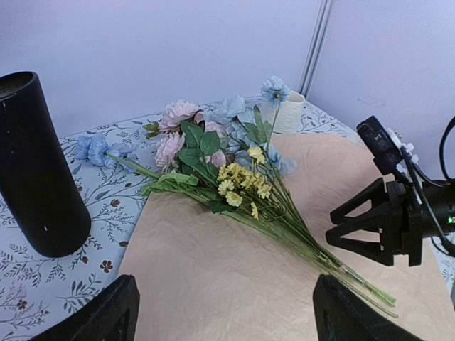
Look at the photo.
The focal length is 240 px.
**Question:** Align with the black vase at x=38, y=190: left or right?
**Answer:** left

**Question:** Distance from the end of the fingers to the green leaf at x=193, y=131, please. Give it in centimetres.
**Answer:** 29.5 centimetres

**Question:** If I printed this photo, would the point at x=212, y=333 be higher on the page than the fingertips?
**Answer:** nope

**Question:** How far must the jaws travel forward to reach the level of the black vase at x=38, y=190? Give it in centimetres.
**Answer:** 9.6 centimetres

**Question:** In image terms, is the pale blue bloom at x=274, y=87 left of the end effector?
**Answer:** nope

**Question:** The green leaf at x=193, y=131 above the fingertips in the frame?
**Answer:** yep

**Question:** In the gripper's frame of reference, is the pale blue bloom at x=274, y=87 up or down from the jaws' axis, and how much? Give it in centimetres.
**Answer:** up: 3.7 centimetres

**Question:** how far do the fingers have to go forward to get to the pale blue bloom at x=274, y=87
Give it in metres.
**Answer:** 0.400 metres

